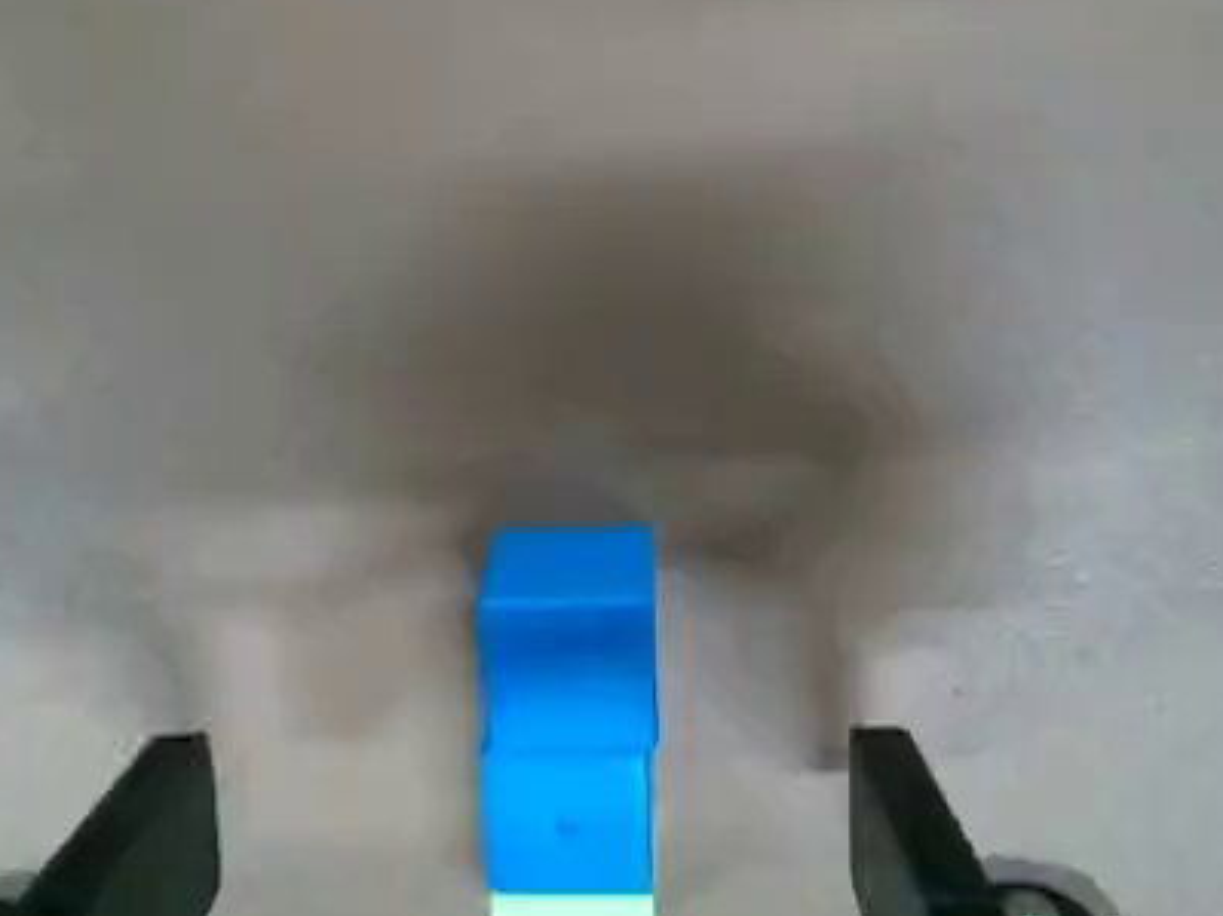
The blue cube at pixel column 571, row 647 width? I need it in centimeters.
1.9 centimeters
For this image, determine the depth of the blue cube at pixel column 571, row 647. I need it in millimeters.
129 millimeters
